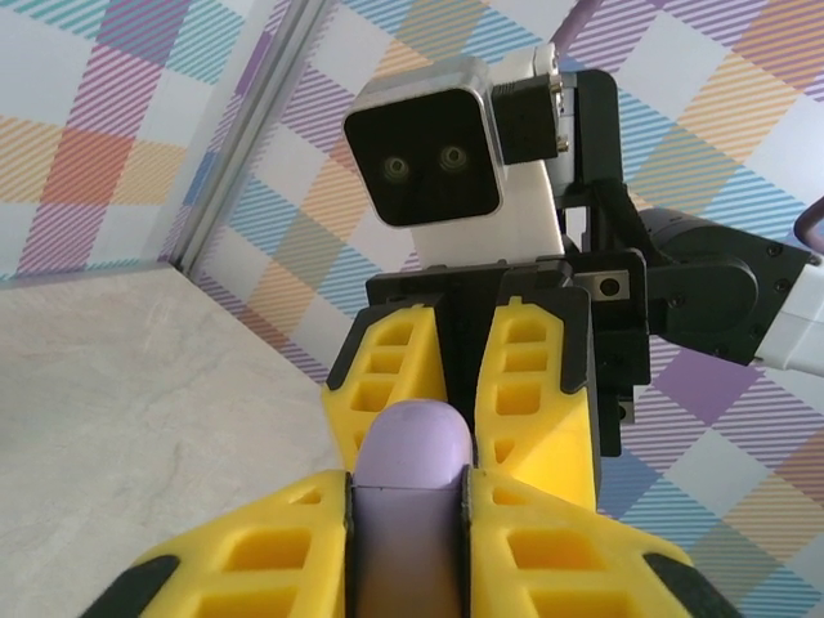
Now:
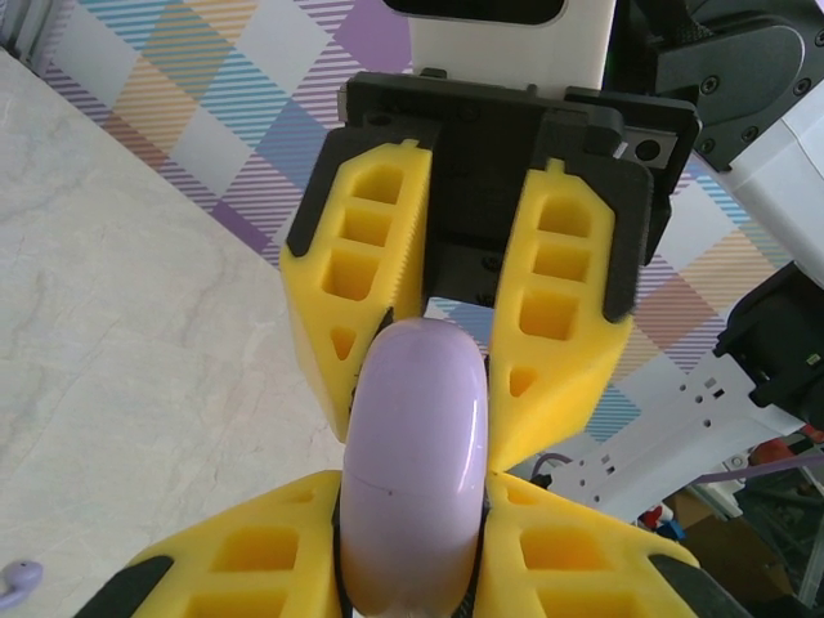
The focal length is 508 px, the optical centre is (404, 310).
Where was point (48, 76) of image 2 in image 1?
[201, 283]
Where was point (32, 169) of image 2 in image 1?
[182, 355]
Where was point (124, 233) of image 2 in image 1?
[249, 407]
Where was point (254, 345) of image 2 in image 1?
hidden
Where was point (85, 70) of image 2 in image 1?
[228, 275]
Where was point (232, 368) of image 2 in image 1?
hidden
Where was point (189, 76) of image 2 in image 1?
[309, 271]
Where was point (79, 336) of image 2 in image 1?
[204, 503]
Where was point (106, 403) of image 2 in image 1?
hidden
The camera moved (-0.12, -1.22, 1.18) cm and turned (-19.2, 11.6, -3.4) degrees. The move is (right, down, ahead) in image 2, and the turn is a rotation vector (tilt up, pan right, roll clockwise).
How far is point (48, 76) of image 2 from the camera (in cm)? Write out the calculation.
In image 1: (201, 283)
Lens distortion: small
Corrected for the turn = (201, 283) rotated by (19.2, -11.6, 3.4) degrees = (51, 68)
Shift in y = 68 - 76 = -8 px, too small to triangulate
Depth ~ 65.7 cm
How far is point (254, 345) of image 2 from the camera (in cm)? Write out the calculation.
In image 1: hidden, so can't triangulate
Depth ~ 53.7 cm
